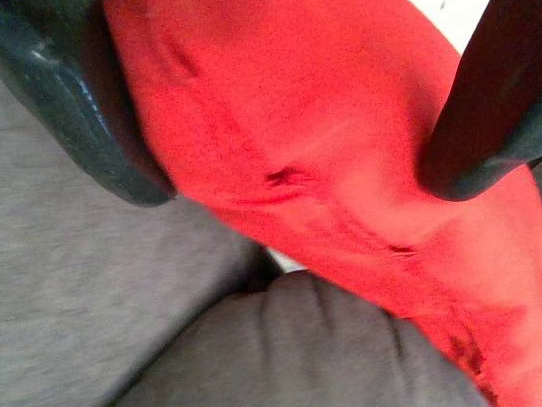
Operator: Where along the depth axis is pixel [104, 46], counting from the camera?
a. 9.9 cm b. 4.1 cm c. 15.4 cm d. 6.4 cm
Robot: d.
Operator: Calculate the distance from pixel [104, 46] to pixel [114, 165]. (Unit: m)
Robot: 0.019 m
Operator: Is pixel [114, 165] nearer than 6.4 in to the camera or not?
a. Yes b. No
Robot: a.
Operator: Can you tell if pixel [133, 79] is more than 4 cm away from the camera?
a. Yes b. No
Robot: a.
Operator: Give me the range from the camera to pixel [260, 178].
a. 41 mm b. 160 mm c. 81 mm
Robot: c.
